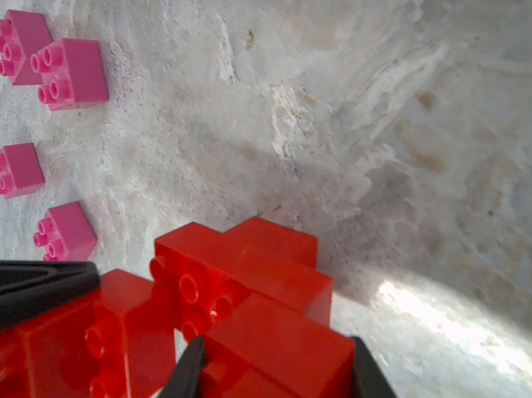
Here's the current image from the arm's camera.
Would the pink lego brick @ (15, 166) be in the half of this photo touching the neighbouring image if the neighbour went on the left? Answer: Yes
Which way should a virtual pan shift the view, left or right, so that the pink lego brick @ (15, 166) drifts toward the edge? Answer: Right
